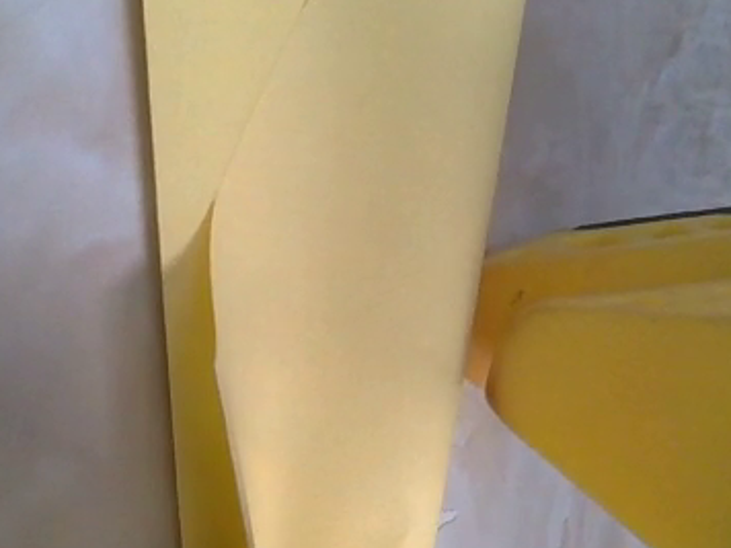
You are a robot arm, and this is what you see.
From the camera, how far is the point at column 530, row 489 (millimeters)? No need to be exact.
Around 177mm.
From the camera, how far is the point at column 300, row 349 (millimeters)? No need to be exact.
Around 99mm.
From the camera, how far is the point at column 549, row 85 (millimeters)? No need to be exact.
Around 165mm.
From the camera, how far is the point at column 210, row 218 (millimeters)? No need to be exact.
Around 85mm.
